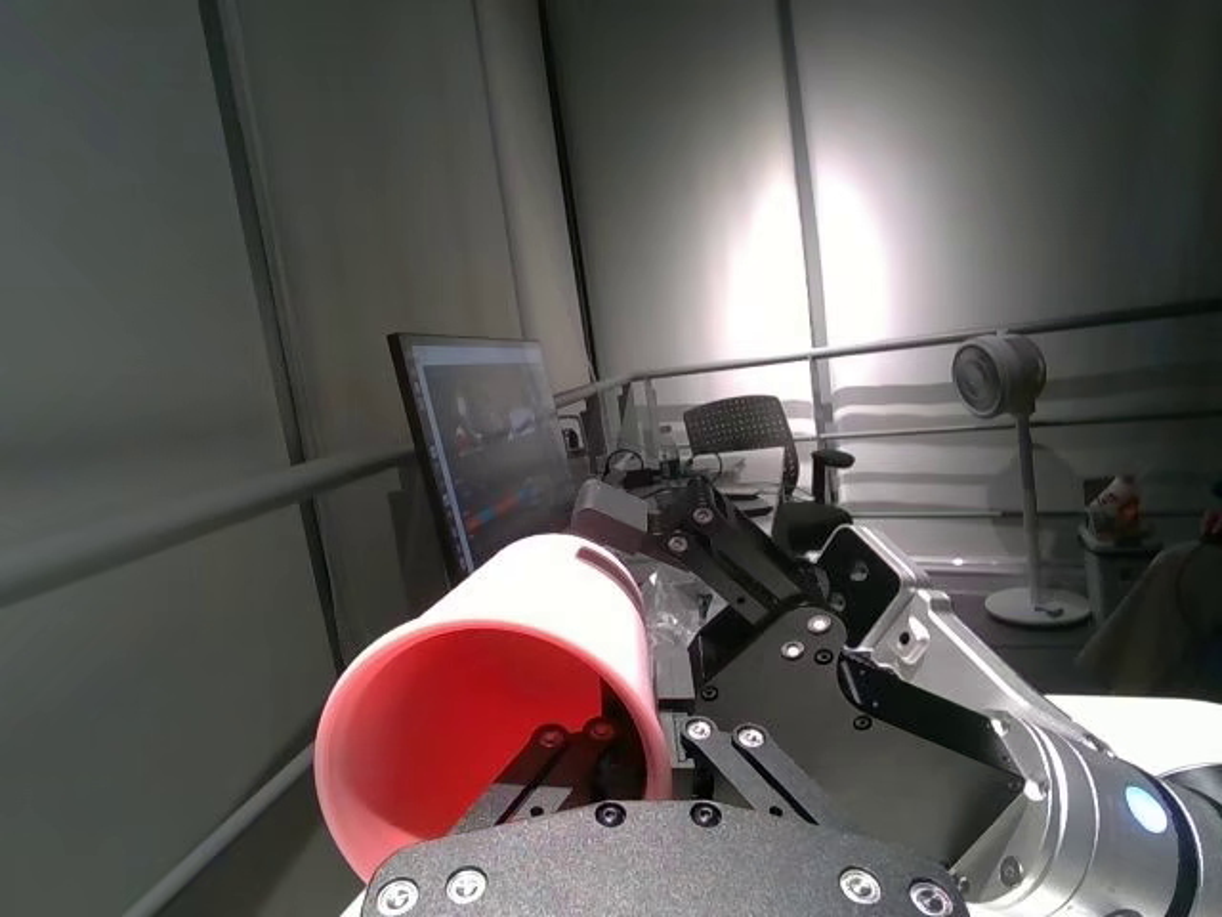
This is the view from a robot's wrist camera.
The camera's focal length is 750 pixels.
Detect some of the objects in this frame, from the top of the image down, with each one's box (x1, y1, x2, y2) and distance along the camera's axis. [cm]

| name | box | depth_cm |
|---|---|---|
| black computer monitor | [390, 334, 575, 581] | 120.8 |
| white pedestal fan | [953, 334, 1090, 627] | 243.8 |
| black office chair | [684, 395, 855, 558] | 285.0 |
| clear plastic bottle | [659, 424, 680, 480] | 324.1 |

